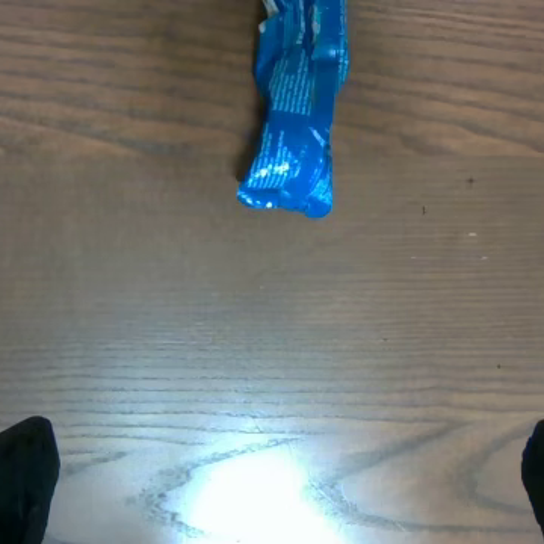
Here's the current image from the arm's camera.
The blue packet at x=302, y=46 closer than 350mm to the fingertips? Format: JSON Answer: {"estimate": true}
